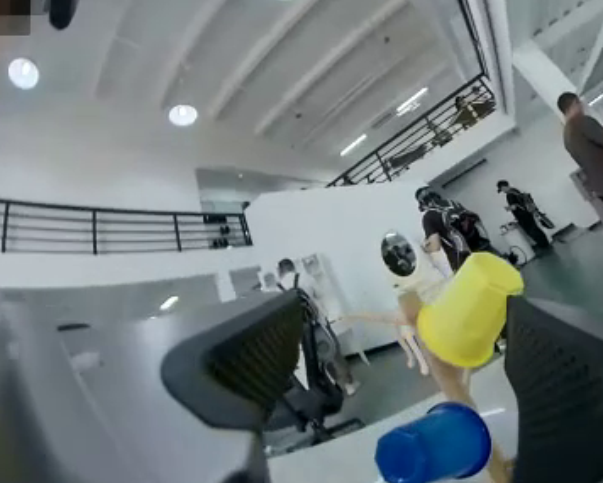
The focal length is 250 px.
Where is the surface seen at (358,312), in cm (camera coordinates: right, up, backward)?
(83.9, -114.6, -410.4)

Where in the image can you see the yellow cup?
[468, 307]

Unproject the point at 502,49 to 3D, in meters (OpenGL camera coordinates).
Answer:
(1.852, 1.835, -1.491)

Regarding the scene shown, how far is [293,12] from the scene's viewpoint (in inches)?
154.43

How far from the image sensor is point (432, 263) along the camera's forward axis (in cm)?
297.0

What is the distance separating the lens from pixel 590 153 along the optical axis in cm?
89.8

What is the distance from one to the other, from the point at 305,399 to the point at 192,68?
19.720 ft

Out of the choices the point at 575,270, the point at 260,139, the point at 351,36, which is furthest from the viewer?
the point at 260,139

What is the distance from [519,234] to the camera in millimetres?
3709

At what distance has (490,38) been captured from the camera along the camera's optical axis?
147.8cm

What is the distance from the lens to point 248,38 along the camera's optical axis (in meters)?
4.444

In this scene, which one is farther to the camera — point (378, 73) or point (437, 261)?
point (378, 73)

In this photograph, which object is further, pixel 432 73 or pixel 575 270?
pixel 432 73

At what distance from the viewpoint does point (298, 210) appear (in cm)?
481.6

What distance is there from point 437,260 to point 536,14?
124.92 inches

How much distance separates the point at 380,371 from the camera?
3.063 meters

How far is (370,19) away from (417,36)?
59.03 inches

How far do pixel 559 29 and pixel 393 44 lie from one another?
463.5cm
